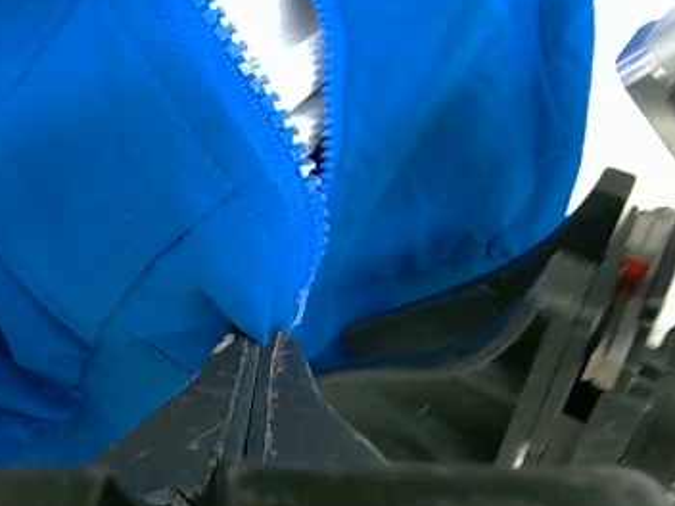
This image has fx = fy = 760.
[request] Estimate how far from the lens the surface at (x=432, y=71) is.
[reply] 29.1 cm
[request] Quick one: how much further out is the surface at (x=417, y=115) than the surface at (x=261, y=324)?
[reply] 14.8 cm
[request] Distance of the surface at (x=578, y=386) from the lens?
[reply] 19.9 cm
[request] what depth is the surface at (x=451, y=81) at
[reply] 29.9 cm
